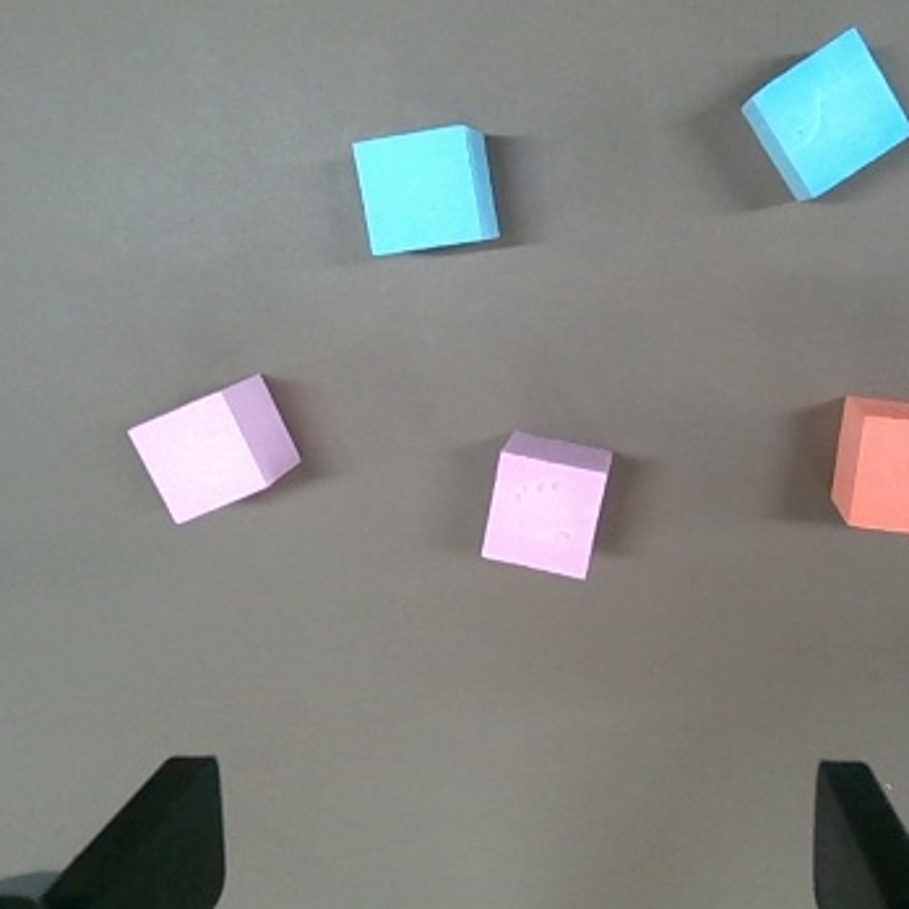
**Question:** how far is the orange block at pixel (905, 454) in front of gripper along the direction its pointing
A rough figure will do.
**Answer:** Roughly 37 cm.

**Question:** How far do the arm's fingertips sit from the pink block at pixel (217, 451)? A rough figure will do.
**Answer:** Roughly 45 cm.

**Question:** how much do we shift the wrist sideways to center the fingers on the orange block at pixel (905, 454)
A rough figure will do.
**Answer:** Right by 18 cm.

